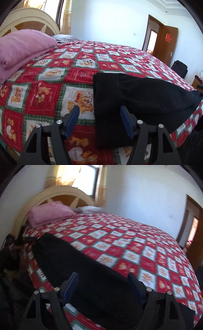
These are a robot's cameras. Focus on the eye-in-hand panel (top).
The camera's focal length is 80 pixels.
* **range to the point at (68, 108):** 0.13m.
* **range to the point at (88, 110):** 0.13m.
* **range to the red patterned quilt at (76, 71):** 0.22m.
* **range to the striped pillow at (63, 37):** 0.84m.
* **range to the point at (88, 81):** 0.19m.
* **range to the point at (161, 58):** 2.03m.
